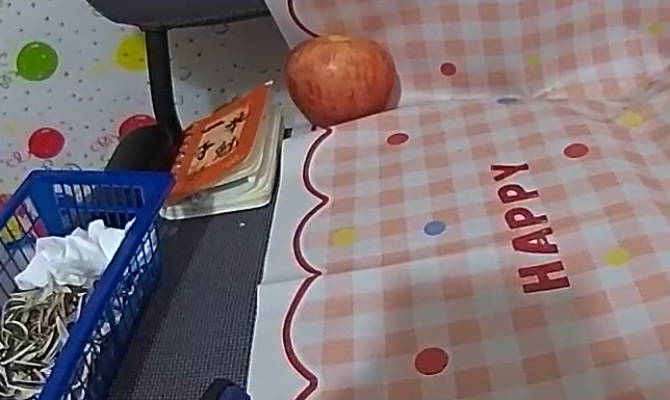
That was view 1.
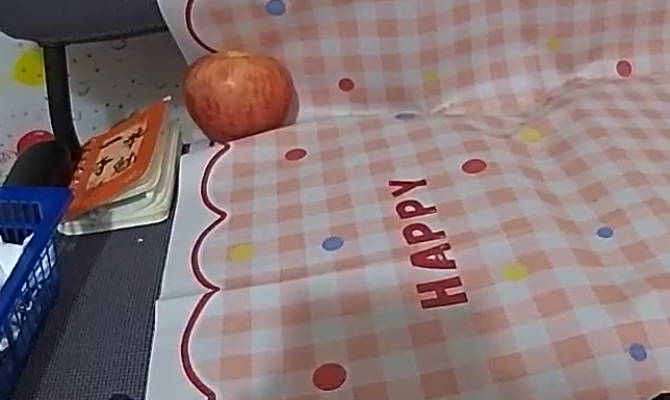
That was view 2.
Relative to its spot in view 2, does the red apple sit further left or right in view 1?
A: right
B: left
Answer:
A
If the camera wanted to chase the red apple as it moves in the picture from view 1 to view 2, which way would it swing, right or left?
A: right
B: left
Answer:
B
